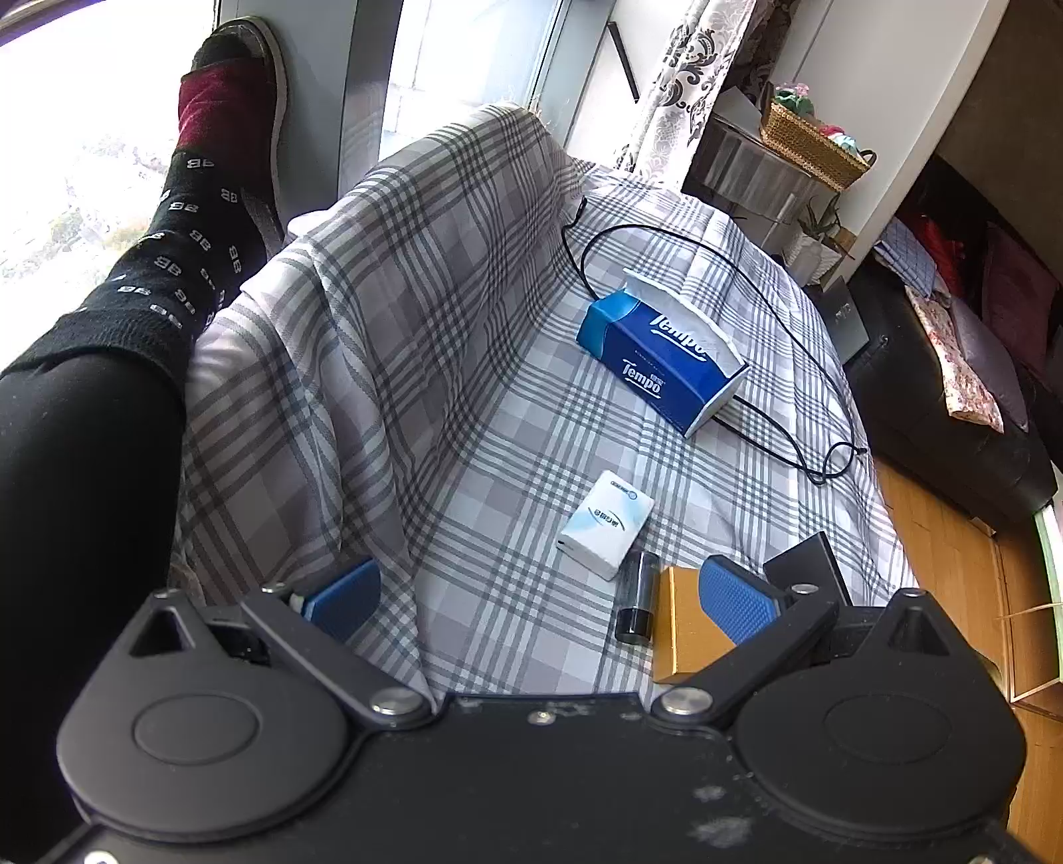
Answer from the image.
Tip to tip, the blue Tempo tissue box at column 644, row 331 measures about 0.16 metres.
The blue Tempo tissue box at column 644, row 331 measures 0.11 metres across.
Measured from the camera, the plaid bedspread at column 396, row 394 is 0.31 metres away.
